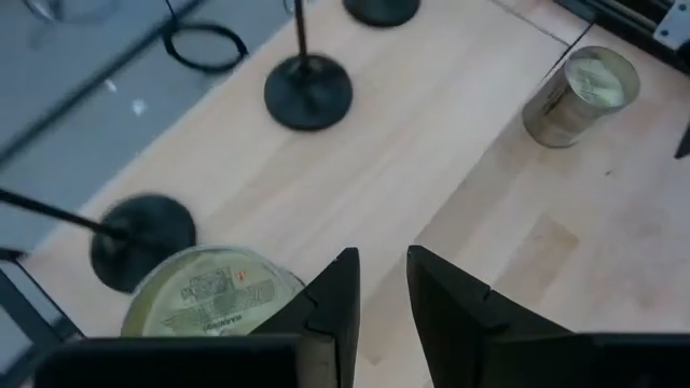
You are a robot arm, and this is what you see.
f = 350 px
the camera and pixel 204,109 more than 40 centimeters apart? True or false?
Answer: false
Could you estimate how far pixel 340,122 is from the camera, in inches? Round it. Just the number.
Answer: 11
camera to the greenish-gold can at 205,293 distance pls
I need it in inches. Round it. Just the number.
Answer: 6
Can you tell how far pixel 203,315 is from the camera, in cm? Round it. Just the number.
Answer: 15
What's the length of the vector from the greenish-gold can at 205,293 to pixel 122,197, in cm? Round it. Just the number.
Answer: 15
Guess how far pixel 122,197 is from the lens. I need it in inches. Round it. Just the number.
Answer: 10
